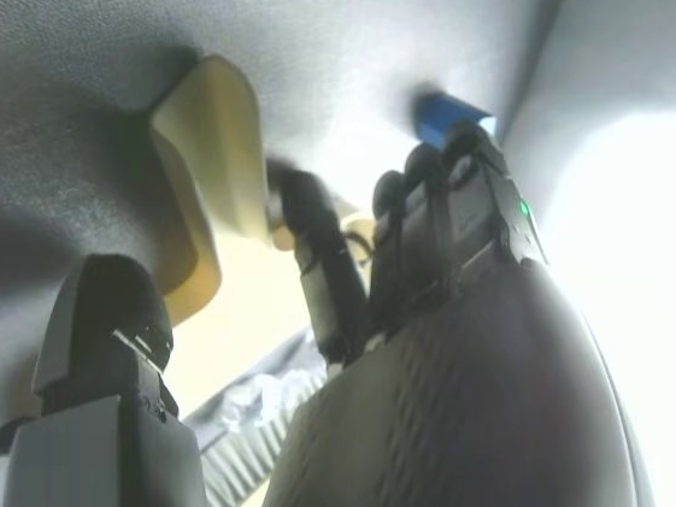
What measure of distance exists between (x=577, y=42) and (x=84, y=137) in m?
0.317

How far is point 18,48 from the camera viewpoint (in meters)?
0.097

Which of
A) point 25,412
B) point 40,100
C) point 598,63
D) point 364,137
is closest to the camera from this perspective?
point 40,100

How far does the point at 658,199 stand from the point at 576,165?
0.221 ft

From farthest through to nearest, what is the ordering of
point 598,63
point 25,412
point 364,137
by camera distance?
point 598,63 > point 364,137 > point 25,412

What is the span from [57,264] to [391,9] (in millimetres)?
158

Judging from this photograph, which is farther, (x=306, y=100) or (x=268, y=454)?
(x=268, y=454)

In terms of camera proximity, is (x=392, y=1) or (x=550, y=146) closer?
(x=392, y=1)

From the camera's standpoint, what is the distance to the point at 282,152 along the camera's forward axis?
174 millimetres

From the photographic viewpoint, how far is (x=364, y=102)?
0.636 ft

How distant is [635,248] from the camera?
1.066 feet

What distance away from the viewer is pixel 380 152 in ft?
0.742

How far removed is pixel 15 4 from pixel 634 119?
1.109 ft

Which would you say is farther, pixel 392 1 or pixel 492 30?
pixel 492 30

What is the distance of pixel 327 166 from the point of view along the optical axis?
20.1 centimetres

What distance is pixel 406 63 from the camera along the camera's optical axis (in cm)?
19.9

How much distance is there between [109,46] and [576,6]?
304 mm

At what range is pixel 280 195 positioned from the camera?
18.2cm

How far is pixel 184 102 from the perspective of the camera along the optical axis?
12.6cm

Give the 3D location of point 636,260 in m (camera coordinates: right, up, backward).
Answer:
(0.266, -0.006, -0.330)

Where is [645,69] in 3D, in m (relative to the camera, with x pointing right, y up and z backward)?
(0.205, 0.124, -0.251)

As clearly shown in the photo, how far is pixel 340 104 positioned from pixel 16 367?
0.517 feet

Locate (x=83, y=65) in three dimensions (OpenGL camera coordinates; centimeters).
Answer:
(-6.4, 4.7, -10.8)
